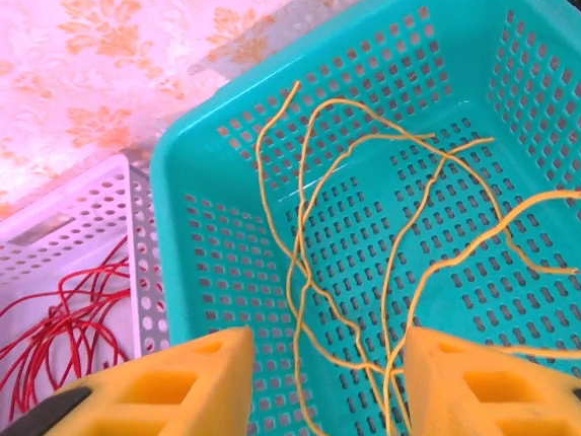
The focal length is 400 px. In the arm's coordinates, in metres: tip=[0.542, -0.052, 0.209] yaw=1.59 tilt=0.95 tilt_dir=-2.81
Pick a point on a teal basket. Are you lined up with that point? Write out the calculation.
Teal basket: at (467, 51)
Where the gripper would land if lowered vertically: (445, 365)
Offset right in the image ≈ 0.046 m
Offset up in the image ≈ 0.204 m
Image right, in the arm's axes = (cos(yaw), sin(yaw)) = (cos(1.59), sin(1.59)) = (-0.019, 1.000)
Image up, in the arm's axes = (-sin(yaw), cos(yaw)) = (-1.000, -0.019)
Move = offset right × image right + offset up × image up = 0.046 × (-0.019, 1.000) + 0.204 × (-1.000, -0.019) = (-0.205, 0.042) m
Goal = tip + move = (0.542, -0.052) + (-0.205, 0.042) = (0.337, -0.010) m
Distance to move = √((-0.205)² + 0.042²) = 0.209 m
Lined up (within 0.02 m)? 0.209 ≥ 0.02, so no
